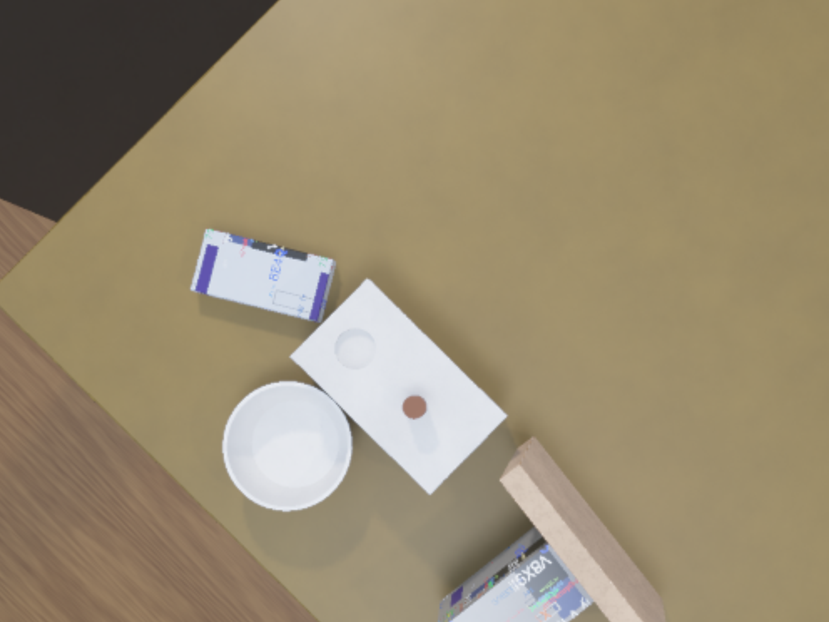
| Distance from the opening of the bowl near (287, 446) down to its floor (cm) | 3 centimetres |
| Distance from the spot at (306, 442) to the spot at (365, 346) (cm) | 11 centimetres |
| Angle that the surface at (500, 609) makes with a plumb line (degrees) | 90° |
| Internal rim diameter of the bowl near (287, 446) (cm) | 9 centimetres |
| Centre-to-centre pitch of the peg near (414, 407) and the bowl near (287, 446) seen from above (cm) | 10 centimetres |
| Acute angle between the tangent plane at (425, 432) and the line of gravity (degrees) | 90° |
